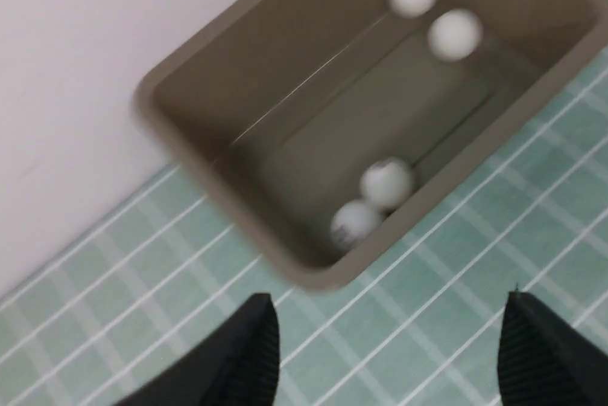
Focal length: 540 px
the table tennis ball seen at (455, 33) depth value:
453 millimetres
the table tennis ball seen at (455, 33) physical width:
50 millimetres
